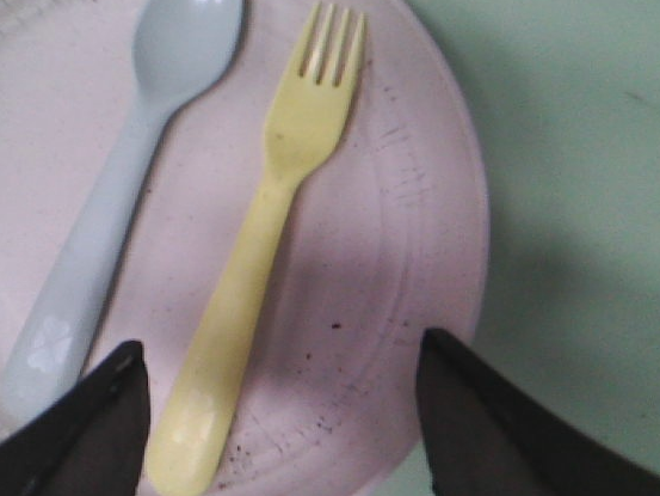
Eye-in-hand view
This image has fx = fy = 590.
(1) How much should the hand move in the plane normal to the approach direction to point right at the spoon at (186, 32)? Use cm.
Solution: Left: 3.4 centimeters, up: 6.0 centimeters
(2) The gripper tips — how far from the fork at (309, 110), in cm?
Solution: Approximately 10.0 centimeters
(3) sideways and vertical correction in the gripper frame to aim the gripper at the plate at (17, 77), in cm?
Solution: Left: 9.0 centimeters, up: 4.6 centimeters
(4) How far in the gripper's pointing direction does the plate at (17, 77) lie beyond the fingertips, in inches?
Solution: Approximately 3.9 inches
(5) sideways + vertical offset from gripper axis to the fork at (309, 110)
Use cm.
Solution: Right: 0.6 centimeters, up: 3.7 centimeters
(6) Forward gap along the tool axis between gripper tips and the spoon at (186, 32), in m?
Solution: Approximately 0.099 meters
